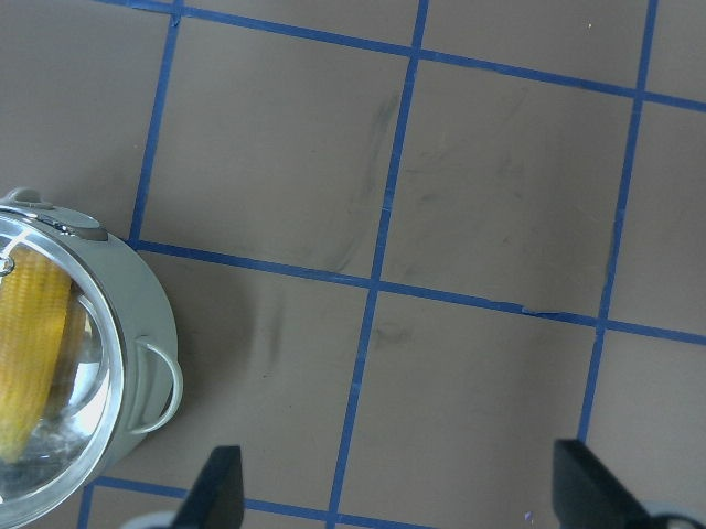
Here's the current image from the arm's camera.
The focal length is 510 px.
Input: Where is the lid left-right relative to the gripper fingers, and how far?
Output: Left 26.6 cm
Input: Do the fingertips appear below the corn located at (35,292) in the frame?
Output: Yes
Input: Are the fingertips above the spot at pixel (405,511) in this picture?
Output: Yes
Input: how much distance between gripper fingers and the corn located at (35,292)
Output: 37.2 cm
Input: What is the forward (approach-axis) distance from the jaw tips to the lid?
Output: 27.5 cm
